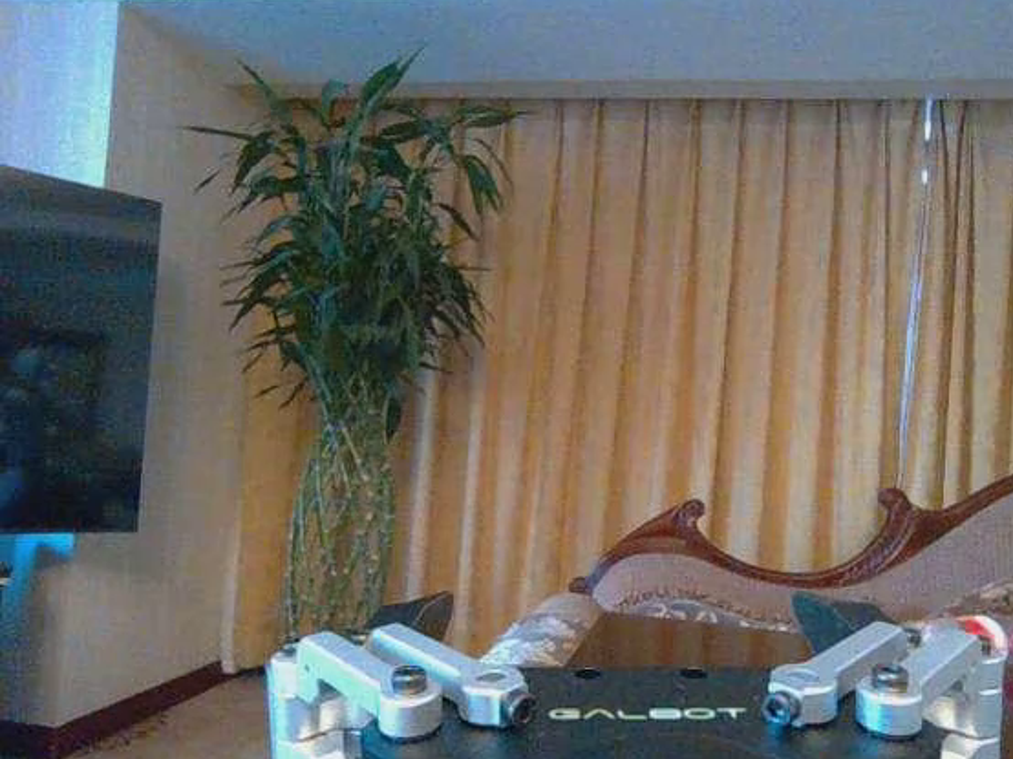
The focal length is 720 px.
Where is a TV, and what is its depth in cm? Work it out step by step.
Pixel: (79, 245)
Opposite edges: (80, 185), (80, 531)
Apparent size = 531 - 185 = 346 px
Actual size ~ 93.4 cm
Depth = focal length * actual size / apparent size = 720 * 93.4 / 346 = 194.4 cm
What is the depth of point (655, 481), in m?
2.628
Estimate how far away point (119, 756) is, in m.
2.156
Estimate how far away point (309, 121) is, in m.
2.707
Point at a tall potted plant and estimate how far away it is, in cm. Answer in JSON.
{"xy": [351, 275], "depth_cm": 200.4}
